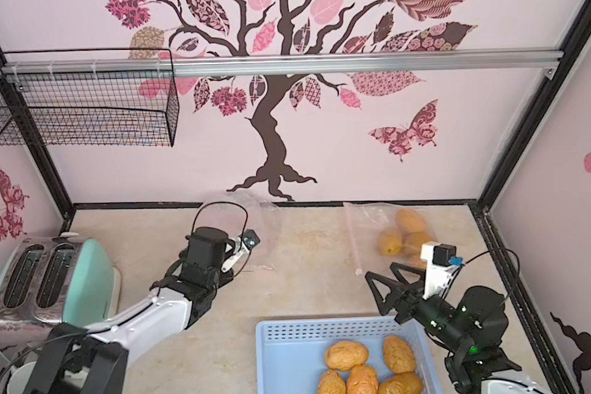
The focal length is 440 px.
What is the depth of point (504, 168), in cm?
115.3
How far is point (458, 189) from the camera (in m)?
1.259
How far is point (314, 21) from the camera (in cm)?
89.7
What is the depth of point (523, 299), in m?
1.094
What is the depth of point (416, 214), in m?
1.141
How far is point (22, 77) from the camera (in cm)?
92.1
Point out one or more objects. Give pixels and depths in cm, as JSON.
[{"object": "black wire basket", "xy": [128, 108], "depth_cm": 80.3}]
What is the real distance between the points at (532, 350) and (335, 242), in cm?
50.1
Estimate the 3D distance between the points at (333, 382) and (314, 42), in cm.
70.1
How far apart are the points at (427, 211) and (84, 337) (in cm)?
99.4
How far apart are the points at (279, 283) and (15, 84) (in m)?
0.727
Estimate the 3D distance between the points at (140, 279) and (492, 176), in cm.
97.6
